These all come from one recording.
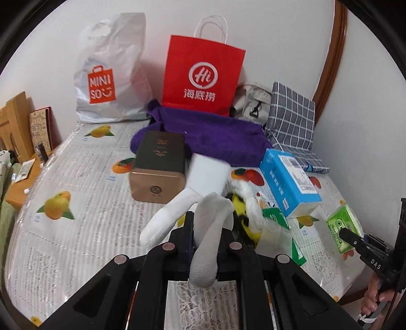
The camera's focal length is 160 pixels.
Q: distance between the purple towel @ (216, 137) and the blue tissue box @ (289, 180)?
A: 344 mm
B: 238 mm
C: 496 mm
B: 238 mm

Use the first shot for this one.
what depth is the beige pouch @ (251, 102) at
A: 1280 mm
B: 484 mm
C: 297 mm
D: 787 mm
B: 484 mm

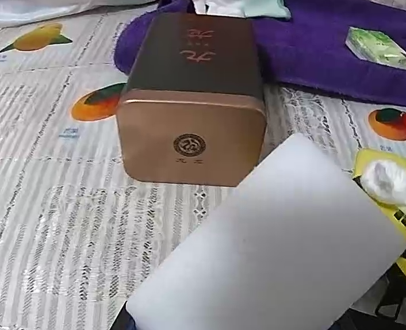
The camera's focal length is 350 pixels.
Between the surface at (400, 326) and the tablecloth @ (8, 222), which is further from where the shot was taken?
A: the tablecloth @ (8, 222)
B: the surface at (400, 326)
A: the tablecloth @ (8, 222)

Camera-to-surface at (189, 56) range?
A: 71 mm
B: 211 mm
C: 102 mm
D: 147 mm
B: 211 mm

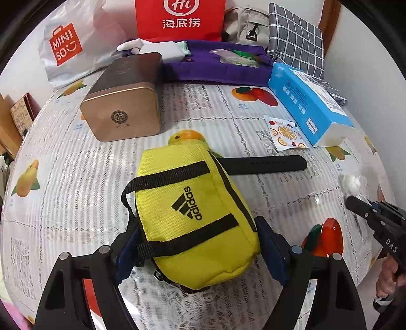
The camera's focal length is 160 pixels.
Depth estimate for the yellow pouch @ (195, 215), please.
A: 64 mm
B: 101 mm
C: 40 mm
B: 101 mm

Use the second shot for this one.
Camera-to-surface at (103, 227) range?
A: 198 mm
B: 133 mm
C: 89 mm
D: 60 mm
A: 198 mm

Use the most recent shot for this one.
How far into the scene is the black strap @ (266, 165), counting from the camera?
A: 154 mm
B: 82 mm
A: 154 mm

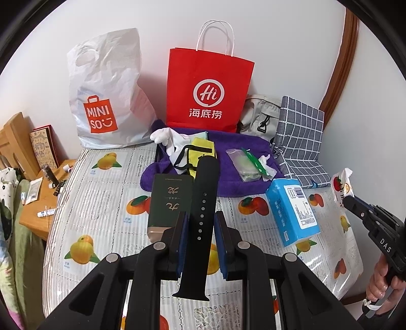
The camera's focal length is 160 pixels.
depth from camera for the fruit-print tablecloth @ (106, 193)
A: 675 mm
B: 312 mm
B: 312 mm

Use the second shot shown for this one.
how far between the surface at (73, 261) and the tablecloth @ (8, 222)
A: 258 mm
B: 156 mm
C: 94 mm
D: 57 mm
D: 57 mm

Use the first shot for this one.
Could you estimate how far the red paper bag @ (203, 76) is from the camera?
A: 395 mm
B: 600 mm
A: 395 mm

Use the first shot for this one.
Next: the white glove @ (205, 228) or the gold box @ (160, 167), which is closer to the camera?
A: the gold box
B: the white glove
B: the white glove

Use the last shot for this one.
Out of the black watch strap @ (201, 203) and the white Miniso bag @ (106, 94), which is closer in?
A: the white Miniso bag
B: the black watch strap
B: the black watch strap

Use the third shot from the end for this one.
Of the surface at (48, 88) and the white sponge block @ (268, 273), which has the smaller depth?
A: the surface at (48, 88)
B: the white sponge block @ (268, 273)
B: the white sponge block @ (268, 273)

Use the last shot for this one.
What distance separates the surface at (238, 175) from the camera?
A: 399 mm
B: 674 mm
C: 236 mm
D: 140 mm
A: 399 mm

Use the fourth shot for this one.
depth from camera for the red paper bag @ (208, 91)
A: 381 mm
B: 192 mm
A: 381 mm

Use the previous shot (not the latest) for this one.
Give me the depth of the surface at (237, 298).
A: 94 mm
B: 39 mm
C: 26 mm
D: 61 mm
A: 94 mm

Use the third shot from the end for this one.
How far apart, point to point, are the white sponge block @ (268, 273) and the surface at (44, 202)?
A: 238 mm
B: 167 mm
B: 167 mm

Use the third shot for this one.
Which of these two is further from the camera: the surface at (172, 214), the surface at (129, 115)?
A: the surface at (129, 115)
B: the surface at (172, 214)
A: the surface at (129, 115)

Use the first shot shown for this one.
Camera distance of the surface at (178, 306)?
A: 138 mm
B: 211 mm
A: 138 mm

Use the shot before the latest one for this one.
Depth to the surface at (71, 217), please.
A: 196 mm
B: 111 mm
B: 111 mm

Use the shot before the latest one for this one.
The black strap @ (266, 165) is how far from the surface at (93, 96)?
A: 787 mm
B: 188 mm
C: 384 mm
B: 188 mm

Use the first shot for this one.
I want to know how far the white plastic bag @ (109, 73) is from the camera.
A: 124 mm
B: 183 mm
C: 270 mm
C: 270 mm

